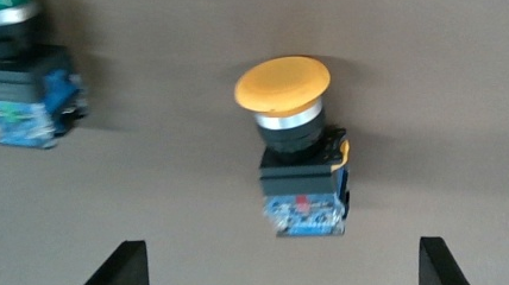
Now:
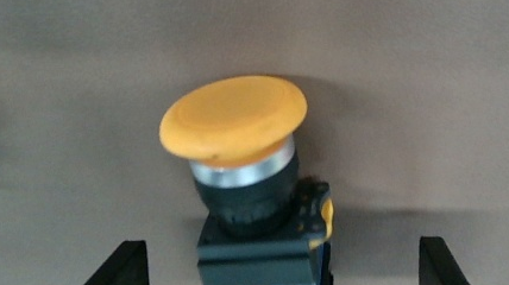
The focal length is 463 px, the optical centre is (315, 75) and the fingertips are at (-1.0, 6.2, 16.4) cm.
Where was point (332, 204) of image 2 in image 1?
[348, 143]
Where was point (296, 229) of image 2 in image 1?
[323, 158]
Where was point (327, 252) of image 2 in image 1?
[345, 176]
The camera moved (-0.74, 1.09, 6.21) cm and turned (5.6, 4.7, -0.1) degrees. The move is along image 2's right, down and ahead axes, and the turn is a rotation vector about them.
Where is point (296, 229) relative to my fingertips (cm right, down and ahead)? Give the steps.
In image 1: (323, 158)
Lens distortion: small
With the camera's turn undone = (323, 158) rotated by (-5.6, -4.7, 0.1) degrees = (285, 206)
Disparity in y = 206 − 229 = -23 px
Pixels from centre = 206 − 75 = 131 px
Depth = (focal length × move down − pixels from centre × move ahead) ÷ disparity = (463 × 1.09 − 131 × 6.21) ÷ (-23) = (504.67 − 813.51) ÷ (-23) = -308.84 ÷ (-23) = 13.4 cm
Right of the camera = (x − centre x) × depth ÷ focal length = (296 − 315) × 13.4 ÷ 463 = -0.5 cm
Down from the camera = (y − centre y) × depth ÷ focal length = (229 − 75) × 13.4 ÷ 463 = 4.5 cm
Offset = (right, down, depth) − fingertips = (-0.5, 4.5, 13.4) − (-1.0, 6.2, 16.4) = (0.5, -1.7, -3.0) cm
Would the fingertips close on that exact spot? no
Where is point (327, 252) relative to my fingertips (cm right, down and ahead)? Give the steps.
In image 1: (345, 176)
Lens distortion: small
With the camera's turn undone = (345, 176) rotated by (-5.6, -4.7, 0.1) degrees = (307, 224)
Disparity in y = 224 − 252 = -28 px
Pixels from centre = 224 − 75 = 149 px
Depth = (focal length × move down − pixels from centre × move ahead) ÷ disparity = (463 × 1.09 − 149 × 6.21) ÷ (-28) = (504.67 − 925.29) ÷ (-28) = -420.62 ÷ (-28) = 15.0 cm
Right of the camera = (x − centre x) × depth ÷ focal length = (327 − 315) × 15.0 ÷ 463 = 0.4 cm
Down from the camera = (y − centre y) × depth ÷ focal length = (252 − 75) × 15.0 ÷ 463 = 5.7 cm
Offset = (right, down, depth) − fingertips = (0.4, 5.7, 15.0) − (-1.0, 6.2, 16.4) = (1.4, -0.5, -1.4) cm
Would the fingertips close on that exact spot? yes
